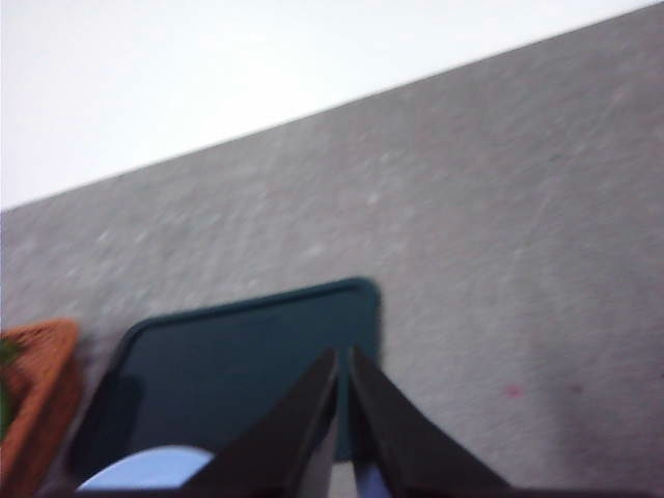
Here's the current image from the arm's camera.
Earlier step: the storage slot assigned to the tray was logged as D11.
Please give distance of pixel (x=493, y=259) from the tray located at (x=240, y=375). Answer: Approximately 233 millimetres.
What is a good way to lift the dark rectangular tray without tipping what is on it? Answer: Grip opposite edges, keep it level
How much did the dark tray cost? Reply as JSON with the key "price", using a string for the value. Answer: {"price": "can't tell from the photo"}
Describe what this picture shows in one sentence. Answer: A blurry, tilted view shows a grey speckled surface with a dark rectangular tray, a pale blue rounded object at the bottom, part of an orange-brown container at the left, and dark gripper fingers in front.
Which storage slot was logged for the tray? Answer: The tray's storage slot was logged as D11.
